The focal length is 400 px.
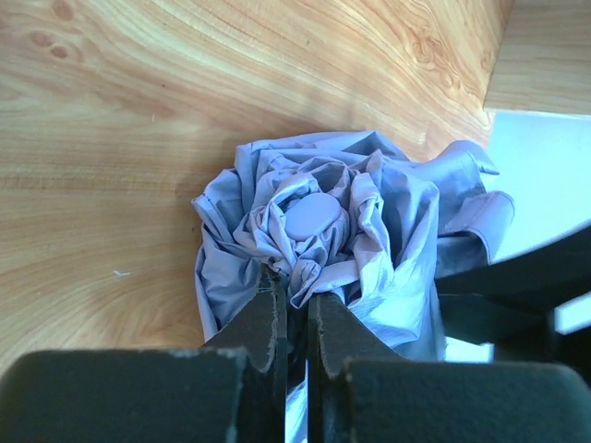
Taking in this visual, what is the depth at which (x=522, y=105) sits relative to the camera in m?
0.553

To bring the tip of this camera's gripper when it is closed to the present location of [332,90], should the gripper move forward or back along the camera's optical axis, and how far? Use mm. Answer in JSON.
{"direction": "forward", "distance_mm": 86}

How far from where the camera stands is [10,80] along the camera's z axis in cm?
10.6

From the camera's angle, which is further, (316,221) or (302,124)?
(302,124)

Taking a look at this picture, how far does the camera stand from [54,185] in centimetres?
12.1

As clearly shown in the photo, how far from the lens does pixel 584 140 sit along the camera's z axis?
643 millimetres

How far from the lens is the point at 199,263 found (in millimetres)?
154

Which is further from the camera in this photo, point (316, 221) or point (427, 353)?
point (427, 353)

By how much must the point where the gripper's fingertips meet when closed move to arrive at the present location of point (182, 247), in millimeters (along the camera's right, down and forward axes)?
(-49, -8, 18)

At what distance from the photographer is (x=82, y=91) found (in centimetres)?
12.1

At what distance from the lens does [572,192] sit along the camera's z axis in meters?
0.653

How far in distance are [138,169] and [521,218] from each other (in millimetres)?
720

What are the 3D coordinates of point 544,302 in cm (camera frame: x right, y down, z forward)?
(9.7, 3.2, 15.3)

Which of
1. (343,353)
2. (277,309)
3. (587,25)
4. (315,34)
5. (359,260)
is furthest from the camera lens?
(587,25)

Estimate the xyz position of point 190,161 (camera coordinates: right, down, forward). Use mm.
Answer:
(-42, -24, 161)

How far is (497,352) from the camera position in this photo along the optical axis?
0.644ft

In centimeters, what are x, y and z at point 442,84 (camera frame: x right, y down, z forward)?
(14.9, -13.9, 40.0)

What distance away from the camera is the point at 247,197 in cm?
15.5

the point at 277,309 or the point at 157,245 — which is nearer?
the point at 277,309

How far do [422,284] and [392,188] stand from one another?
37 mm

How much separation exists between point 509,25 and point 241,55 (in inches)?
22.77

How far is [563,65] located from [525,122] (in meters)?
0.173

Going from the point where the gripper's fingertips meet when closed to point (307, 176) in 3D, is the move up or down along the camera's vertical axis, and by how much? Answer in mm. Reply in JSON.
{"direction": "up", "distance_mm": 35}

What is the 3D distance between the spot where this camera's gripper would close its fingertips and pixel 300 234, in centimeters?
2.5

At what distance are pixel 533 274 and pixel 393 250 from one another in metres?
0.060

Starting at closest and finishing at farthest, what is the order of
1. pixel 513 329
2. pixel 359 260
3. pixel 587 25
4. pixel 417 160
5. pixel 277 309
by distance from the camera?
pixel 277 309 → pixel 359 260 → pixel 513 329 → pixel 417 160 → pixel 587 25
